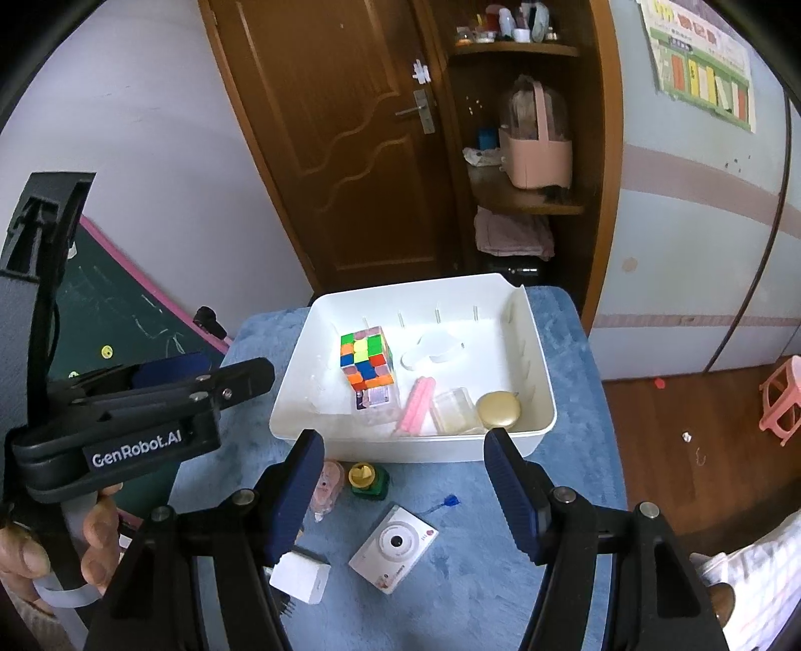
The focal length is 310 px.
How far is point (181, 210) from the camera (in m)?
0.76
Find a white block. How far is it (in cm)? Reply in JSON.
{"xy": [299, 579], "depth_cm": 25.1}
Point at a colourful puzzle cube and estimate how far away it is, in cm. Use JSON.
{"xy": [367, 363], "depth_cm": 36.1}
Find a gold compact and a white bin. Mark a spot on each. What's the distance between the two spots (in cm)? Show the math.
Gold compact: pixel (498, 409), depth ≈ 35.2 cm
White bin: pixel (296, 401), depth ≈ 38.2 cm
Gap across the image ≈ 25.3 cm
Depth gap = 38.2 − 35.2 = 3.0 cm
Straight-line distance = √(gap across the image² + depth gap²) = √(25.3² + 3.0²) = 25.5 cm
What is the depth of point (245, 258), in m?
1.12
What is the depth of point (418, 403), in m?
0.39
